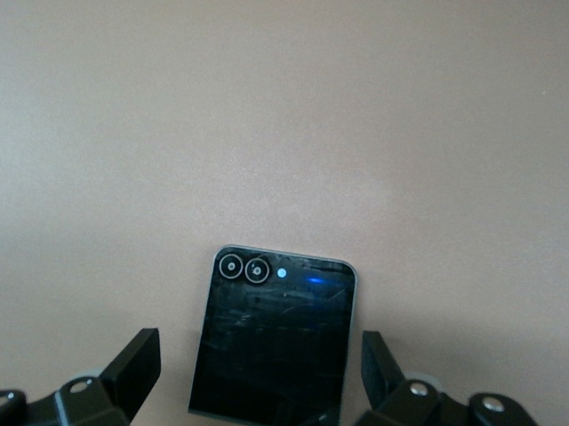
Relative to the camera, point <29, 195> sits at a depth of 0.205m.
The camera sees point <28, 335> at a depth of 0.192m.
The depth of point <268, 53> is 0.203m.
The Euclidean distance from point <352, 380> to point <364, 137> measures 0.127m.
